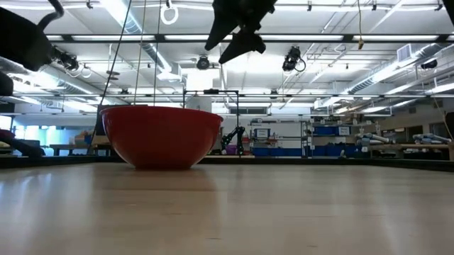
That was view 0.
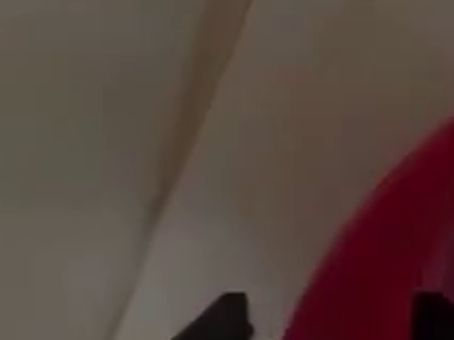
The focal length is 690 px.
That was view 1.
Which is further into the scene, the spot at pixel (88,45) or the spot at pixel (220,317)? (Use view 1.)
The spot at pixel (88,45).
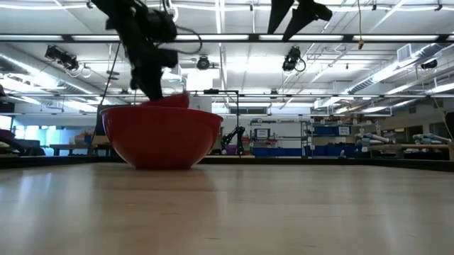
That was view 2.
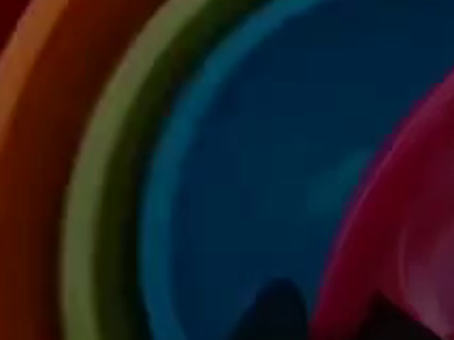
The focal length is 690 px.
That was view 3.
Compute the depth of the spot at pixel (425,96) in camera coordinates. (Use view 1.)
12.3 cm.
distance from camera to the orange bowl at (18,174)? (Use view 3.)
15.0 cm.
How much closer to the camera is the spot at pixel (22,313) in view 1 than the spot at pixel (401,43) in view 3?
4.8 cm.
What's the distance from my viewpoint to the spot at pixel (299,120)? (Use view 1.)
12.4 cm.
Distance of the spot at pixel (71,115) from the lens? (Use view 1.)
12.5 cm.
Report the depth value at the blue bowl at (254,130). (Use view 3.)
18.4 cm.
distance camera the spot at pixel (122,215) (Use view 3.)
16.3 cm.
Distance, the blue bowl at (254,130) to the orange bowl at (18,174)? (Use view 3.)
6.3 cm.
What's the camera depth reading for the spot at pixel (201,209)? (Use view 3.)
17.5 cm.
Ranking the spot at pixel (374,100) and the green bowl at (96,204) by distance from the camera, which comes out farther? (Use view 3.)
The spot at pixel (374,100).
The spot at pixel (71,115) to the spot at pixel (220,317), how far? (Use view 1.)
5.2 cm.
